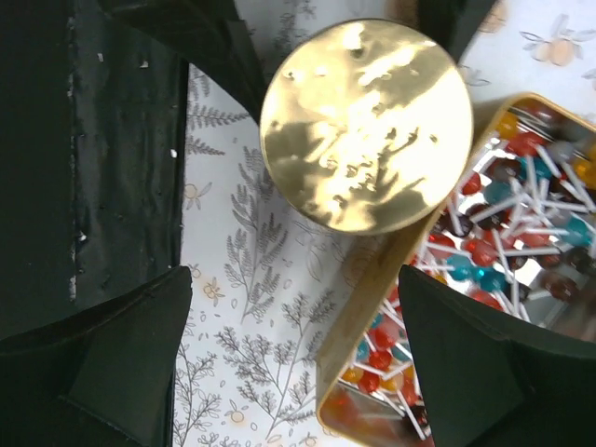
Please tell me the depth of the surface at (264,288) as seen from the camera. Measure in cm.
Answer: 23.0 cm.
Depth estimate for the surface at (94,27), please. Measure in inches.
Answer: 7.8 in.
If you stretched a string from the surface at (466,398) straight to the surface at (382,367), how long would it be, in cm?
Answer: 13.8 cm.
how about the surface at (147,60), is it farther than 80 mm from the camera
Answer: Yes.
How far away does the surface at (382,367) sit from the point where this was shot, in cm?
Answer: 21.9 cm.
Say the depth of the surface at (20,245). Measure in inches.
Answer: 9.1 in.
